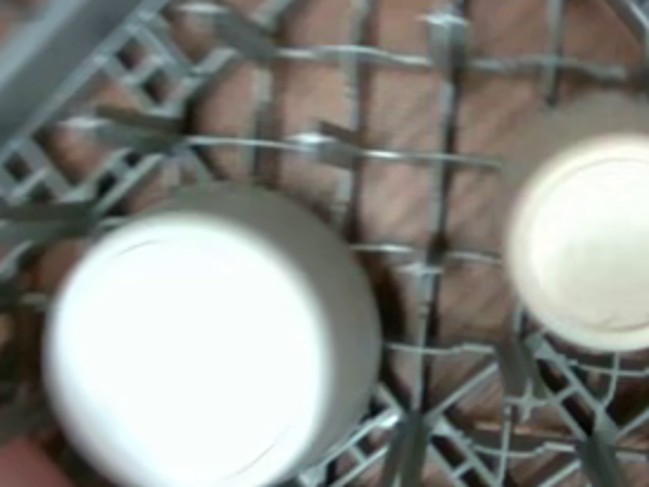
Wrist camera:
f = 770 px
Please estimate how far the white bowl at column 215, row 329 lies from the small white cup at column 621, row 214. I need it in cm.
13cm
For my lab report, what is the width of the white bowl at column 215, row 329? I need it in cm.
12cm
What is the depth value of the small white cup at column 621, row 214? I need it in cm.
19cm
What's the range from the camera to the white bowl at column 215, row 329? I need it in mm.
251mm
